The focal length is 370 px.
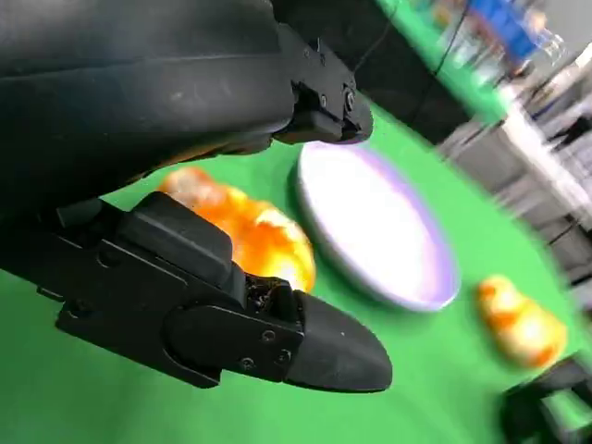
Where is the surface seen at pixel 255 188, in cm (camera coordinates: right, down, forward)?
(-3.6, -2.8, 28.8)

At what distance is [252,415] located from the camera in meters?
0.180

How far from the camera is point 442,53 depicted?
3.144ft

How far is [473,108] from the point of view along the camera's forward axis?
103.6 cm

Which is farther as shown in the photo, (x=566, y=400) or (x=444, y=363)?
(x=566, y=400)

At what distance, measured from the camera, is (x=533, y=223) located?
13.667 ft

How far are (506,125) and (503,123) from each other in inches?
1.31

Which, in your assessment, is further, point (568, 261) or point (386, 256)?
point (568, 261)

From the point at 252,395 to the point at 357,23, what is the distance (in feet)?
3.031

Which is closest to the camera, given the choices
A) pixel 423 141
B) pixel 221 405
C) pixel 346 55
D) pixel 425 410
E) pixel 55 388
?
pixel 55 388

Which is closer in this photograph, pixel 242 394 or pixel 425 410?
pixel 242 394

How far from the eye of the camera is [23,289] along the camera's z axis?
151 millimetres

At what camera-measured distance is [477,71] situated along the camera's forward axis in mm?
1026

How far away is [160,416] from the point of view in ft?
0.508

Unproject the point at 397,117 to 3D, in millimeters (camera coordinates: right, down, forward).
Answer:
(285, -313, 1076)

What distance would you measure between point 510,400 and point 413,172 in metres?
0.317

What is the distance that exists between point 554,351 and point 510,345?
42mm

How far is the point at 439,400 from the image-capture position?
0.275 m

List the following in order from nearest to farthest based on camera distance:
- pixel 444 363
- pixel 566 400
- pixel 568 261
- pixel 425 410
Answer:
pixel 425 410 < pixel 444 363 < pixel 566 400 < pixel 568 261

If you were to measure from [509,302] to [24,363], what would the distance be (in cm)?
40.8

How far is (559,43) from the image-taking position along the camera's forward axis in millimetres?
1245

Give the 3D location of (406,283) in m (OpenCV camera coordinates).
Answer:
(0.096, 0.055, 0.333)

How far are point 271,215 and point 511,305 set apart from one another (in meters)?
0.298
